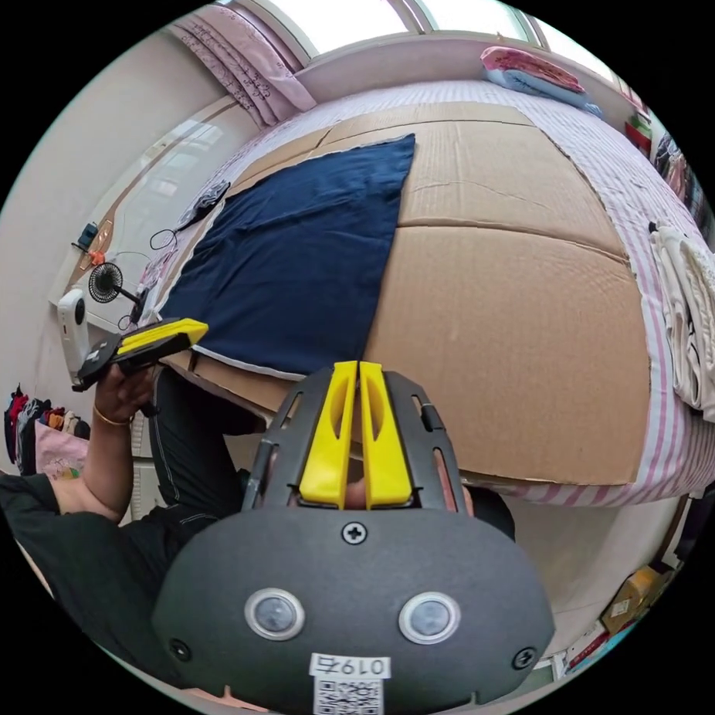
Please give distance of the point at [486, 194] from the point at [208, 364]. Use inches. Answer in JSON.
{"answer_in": 25.0}
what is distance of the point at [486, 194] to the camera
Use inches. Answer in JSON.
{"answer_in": 10.7}
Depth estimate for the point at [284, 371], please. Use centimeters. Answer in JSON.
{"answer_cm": 29.9}
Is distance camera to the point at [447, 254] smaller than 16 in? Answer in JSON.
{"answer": true}
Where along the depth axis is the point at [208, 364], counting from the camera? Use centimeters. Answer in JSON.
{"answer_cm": 40.9}
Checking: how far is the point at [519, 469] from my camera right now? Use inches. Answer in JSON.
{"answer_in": 6.7}
